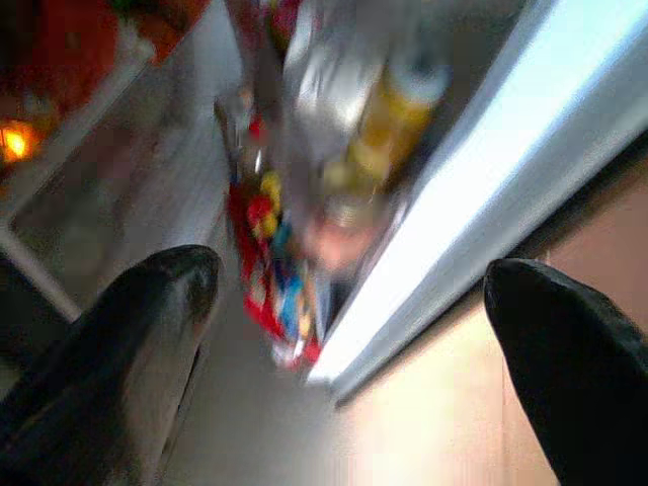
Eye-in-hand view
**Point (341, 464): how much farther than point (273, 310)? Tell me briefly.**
by 18.2 centimetres

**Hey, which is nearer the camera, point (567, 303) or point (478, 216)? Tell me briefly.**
Going with point (567, 303).

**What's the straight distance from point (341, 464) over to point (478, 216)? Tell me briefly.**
Straight line: 64.4 centimetres.

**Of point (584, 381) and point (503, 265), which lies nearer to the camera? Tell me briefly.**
Looks like point (584, 381).

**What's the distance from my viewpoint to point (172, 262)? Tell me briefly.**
7.9 centimetres.

